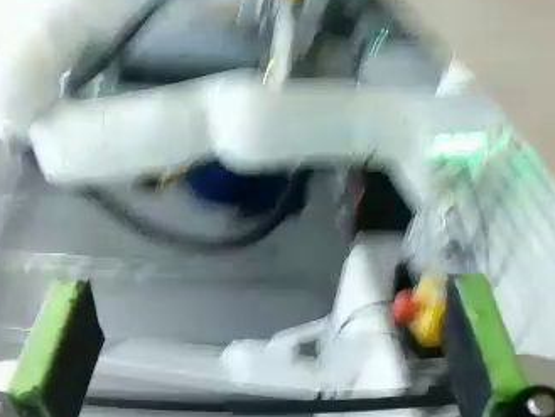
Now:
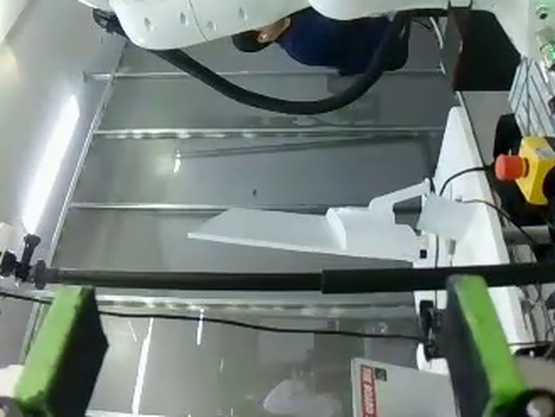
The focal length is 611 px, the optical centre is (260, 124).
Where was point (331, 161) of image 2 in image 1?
[226, 301]
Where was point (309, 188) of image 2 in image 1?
[204, 327]
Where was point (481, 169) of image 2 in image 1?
[383, 303]
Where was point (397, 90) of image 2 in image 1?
[292, 239]
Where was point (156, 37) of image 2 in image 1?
[71, 166]
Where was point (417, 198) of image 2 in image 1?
[317, 333]
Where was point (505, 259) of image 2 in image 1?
[403, 392]
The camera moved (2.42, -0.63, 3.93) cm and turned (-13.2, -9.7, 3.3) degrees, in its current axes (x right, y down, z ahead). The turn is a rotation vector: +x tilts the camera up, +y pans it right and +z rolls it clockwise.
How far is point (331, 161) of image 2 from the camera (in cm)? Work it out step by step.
Match in image 1: (226, 301)
Lens distortion: small
Corrected for the turn = (226, 301) rotated by (13.2, 9.7, -3.3) degrees = (335, 155)
Shift in y = 155 - 161 = -6 px, too small to triangulate
Estimated depth: about 383.3 cm
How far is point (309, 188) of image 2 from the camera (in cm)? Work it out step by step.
Match in image 1: (204, 327)
Lens distortion: too large to triangulate
Estimated depth: about 369.6 cm
